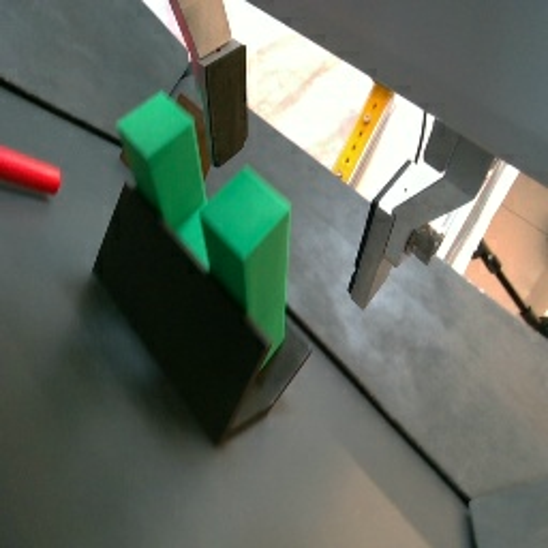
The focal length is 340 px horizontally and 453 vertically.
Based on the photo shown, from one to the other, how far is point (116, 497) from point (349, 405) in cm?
24.2

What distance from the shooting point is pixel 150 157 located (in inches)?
6.66

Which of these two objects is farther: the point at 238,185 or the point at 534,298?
the point at 534,298

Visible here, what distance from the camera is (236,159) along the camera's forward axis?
1.731 feet

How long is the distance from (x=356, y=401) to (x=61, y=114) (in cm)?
43.5

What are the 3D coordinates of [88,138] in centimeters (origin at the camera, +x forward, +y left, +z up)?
(43.0, 23.1, 13.4)

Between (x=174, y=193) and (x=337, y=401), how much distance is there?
0.202 m

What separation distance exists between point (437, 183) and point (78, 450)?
0.445 ft

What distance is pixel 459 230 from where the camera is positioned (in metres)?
0.505

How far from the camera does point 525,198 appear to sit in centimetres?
356.2

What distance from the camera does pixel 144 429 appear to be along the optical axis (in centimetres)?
14.6

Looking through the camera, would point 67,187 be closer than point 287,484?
No

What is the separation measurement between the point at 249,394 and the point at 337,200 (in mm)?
339

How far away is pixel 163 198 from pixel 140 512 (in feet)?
0.392

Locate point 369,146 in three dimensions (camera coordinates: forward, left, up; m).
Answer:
(0.571, -0.174, 0.166)

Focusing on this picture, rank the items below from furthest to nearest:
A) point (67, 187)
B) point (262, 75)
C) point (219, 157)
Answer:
point (262, 75) → point (67, 187) → point (219, 157)

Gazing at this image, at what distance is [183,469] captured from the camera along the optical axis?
0.469 ft

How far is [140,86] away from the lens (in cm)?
53.5

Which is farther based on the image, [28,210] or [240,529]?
[28,210]

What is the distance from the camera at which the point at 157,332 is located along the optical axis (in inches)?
7.31

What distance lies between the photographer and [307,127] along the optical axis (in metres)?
0.634

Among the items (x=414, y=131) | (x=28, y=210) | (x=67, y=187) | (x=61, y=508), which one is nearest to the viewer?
(x=61, y=508)

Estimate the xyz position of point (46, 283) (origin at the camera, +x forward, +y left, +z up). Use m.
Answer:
(0.175, 0.117, -0.003)
